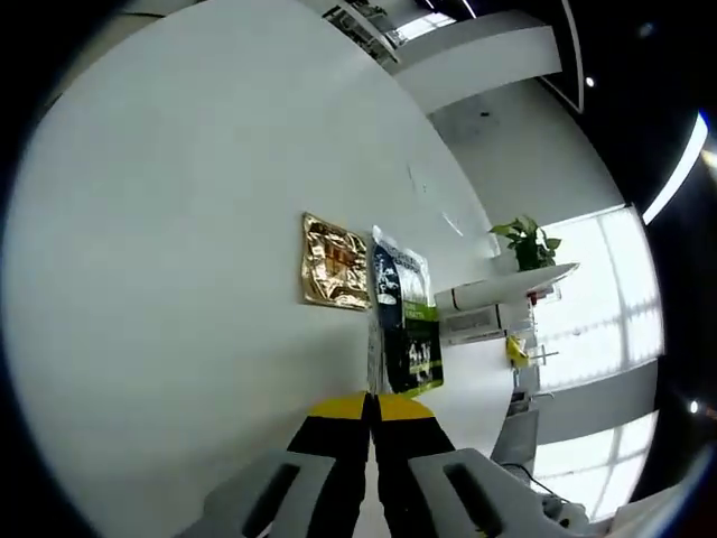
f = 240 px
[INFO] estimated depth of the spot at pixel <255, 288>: 0.113 metres.
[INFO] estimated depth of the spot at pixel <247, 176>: 0.119 metres.
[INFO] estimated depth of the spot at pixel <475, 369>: 0.394 metres.
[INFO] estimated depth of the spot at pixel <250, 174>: 0.122 metres.
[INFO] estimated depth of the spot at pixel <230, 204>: 0.108 metres.
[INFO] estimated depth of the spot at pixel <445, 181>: 0.573 metres.
